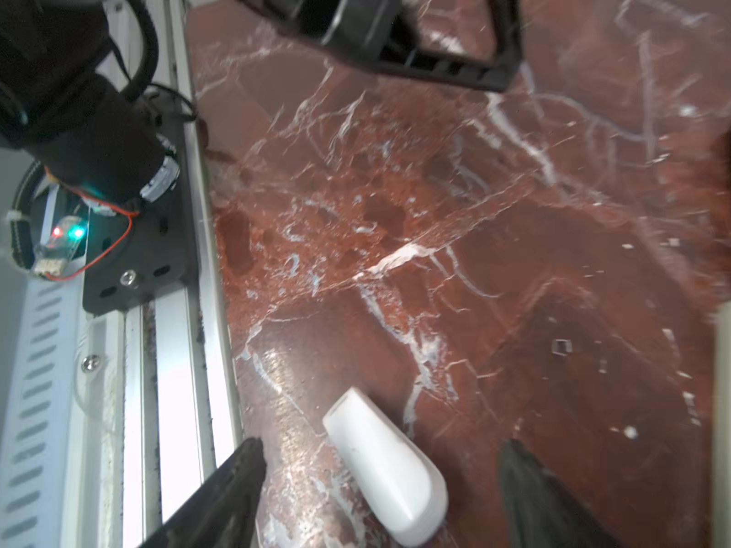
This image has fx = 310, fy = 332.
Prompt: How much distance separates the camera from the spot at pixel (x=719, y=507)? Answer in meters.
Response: 0.121 meters

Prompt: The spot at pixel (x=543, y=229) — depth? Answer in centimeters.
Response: 19.0 centimeters

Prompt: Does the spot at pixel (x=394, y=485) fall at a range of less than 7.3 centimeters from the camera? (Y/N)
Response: N

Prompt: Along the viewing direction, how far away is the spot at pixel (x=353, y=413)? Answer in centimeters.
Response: 13.7 centimeters

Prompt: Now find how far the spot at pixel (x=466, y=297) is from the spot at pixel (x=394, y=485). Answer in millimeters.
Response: 99 millimeters

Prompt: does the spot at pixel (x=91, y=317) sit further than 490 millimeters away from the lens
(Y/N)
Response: N

